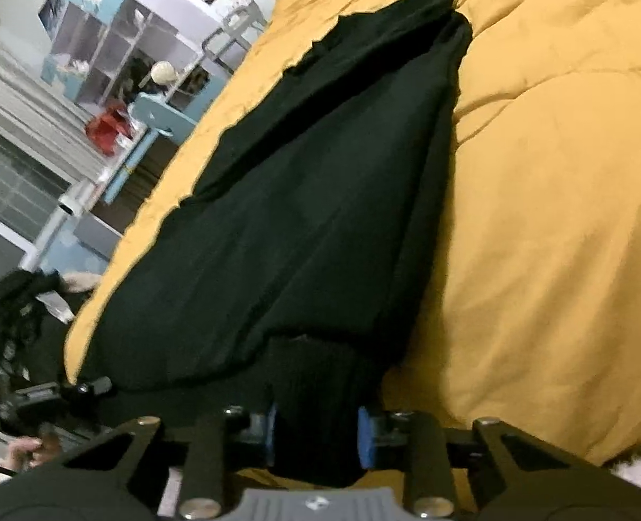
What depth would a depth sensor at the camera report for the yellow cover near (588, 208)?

11.4 cm.

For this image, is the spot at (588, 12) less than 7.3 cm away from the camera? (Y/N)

N.

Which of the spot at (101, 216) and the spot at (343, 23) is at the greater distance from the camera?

The spot at (101, 216).

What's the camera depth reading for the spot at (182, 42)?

211.0 cm.

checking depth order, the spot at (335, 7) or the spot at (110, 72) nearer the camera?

The spot at (335, 7).

